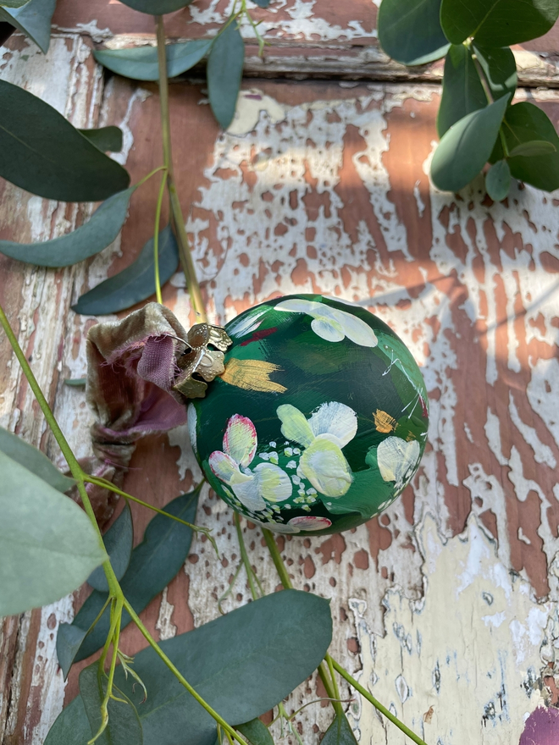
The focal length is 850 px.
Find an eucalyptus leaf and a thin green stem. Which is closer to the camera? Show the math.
Eucalyptus leaf: pixel (143, 570), depth ≈ 28.0 cm
Thin green stem: pixel (170, 180), depth ≈ 34.1 cm
Depths: 28.0 < 34.1
Closer: eucalyptus leaf
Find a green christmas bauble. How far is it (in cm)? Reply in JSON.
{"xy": [312, 416], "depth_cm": 24.0}
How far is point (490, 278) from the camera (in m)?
0.345
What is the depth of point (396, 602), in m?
0.286
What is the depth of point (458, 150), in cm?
32.5
